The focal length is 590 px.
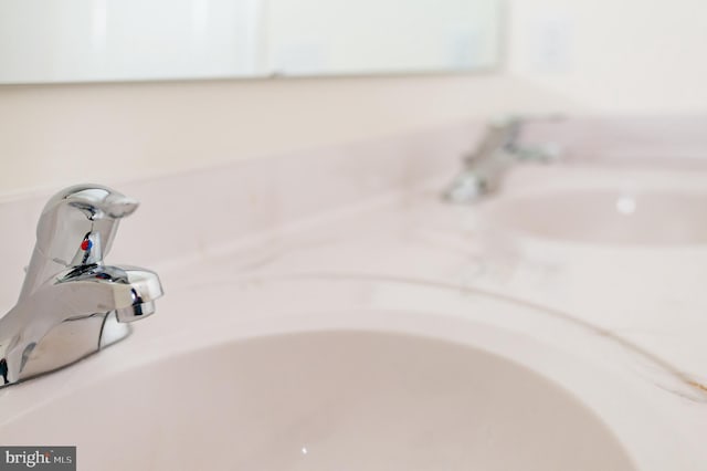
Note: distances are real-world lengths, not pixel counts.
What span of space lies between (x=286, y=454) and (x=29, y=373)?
0.67ft

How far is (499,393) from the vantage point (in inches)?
18.1

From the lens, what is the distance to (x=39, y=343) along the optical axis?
0.41m

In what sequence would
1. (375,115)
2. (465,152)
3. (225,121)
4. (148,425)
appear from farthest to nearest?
(465,152)
(375,115)
(225,121)
(148,425)

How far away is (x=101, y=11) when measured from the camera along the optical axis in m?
0.53

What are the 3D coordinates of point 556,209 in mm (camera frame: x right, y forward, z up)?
(342, 1002, 44)

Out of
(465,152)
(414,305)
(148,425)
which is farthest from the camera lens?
(465,152)

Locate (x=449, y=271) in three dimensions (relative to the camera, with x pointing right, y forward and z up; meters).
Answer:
(0.10, 0.63, -0.04)

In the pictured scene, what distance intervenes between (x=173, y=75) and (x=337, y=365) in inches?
13.1

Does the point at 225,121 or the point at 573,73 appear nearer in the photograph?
the point at 225,121

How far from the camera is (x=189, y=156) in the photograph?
63cm

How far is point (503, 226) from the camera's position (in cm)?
90

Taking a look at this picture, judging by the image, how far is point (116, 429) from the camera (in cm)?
43

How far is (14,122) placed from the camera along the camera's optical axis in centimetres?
48

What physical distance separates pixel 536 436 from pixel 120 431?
301 mm

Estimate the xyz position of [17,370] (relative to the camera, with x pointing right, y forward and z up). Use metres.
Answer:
(-0.23, 0.41, -0.09)

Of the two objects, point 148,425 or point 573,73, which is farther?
point 573,73

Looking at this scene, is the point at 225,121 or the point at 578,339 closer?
the point at 578,339

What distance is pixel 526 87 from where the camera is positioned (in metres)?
1.34

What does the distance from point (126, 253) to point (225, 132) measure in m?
0.18

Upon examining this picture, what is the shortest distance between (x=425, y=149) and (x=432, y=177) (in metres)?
0.06

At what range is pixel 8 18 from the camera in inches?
18.3

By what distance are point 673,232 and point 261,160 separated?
71 cm
